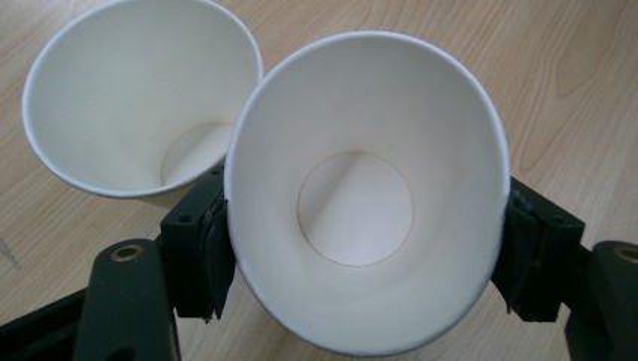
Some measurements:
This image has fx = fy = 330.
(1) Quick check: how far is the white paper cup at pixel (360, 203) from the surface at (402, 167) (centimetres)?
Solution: 2.3 centimetres
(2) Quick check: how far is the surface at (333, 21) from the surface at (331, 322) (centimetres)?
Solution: 18.7 centimetres
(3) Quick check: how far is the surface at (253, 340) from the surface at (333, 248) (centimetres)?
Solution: 6.0 centimetres
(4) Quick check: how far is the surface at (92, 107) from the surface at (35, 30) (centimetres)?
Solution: 14.7 centimetres
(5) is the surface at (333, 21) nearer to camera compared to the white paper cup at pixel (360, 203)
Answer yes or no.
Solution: no
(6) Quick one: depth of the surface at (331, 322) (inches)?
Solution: 3.3 inches
